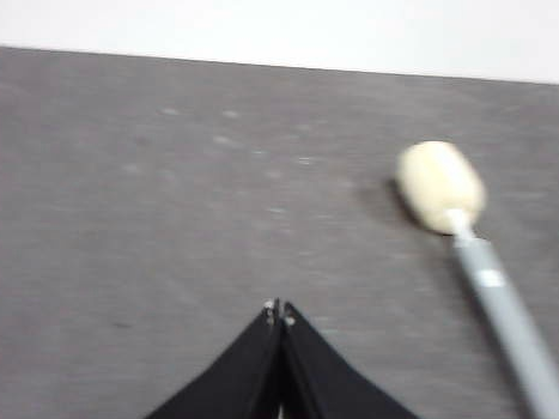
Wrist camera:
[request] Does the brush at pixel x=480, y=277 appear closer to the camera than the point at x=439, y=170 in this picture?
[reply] yes
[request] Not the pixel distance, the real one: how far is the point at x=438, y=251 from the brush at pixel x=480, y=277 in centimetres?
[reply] roughly 5.0 cm
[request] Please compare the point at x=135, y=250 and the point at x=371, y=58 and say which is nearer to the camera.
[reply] The closer one is the point at x=135, y=250.
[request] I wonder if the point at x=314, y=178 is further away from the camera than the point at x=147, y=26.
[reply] no
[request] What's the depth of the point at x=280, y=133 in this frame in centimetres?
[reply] Around 56.3 cm.
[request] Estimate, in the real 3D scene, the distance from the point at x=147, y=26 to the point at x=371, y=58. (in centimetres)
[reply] Somewhere around 31.4 cm.
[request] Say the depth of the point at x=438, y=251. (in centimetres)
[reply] Maybe 40.6 cm.
